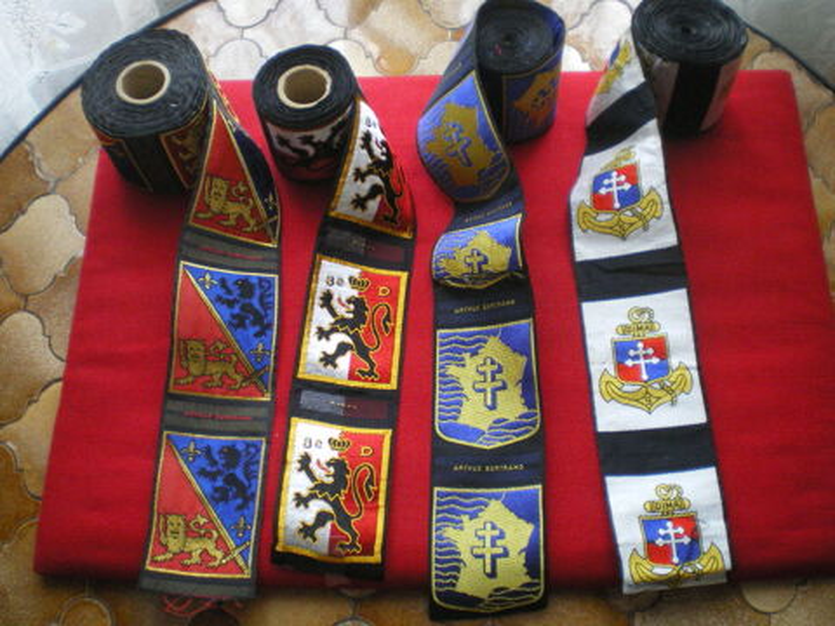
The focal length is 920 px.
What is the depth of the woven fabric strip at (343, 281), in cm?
52.5
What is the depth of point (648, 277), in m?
0.500
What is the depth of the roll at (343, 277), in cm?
52.5
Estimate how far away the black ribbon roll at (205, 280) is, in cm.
52.2
